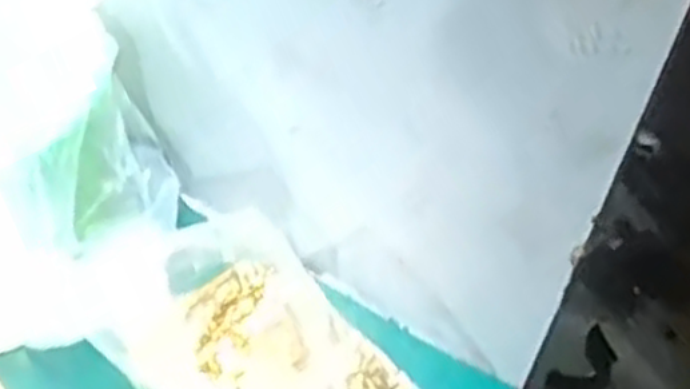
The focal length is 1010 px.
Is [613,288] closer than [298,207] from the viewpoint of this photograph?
No

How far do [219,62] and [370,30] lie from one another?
10.1 centimetres

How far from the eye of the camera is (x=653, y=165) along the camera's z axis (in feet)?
3.871

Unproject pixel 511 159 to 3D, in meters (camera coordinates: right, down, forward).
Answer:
(0.066, -0.014, 0.402)

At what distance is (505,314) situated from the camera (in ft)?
1.566

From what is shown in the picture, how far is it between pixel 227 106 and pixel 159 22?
51 mm

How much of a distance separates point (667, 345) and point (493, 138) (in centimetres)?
83.9

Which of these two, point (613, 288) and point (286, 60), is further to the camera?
point (613, 288)

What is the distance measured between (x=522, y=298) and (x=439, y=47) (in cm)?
13.7

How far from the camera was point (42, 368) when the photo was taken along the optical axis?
19.91 inches

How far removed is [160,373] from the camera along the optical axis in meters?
0.464

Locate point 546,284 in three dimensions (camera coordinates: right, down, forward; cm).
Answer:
(8.8, 3.9, 44.4)

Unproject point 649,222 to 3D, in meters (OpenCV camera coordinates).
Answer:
(0.353, 0.033, 1.181)

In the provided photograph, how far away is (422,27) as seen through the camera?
38.2 centimetres

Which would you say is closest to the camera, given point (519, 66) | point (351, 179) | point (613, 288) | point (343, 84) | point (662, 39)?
point (662, 39)

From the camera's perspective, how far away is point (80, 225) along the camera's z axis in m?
0.483

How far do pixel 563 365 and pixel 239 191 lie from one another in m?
0.635

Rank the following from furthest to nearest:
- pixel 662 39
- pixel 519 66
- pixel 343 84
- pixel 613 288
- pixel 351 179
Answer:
1. pixel 613 288
2. pixel 351 179
3. pixel 343 84
4. pixel 519 66
5. pixel 662 39

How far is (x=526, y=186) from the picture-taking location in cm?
40.8

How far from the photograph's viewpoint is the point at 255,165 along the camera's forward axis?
51.3cm

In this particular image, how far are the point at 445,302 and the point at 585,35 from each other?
19.1 centimetres

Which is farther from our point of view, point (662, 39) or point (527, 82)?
point (527, 82)

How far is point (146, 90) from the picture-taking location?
52.9cm
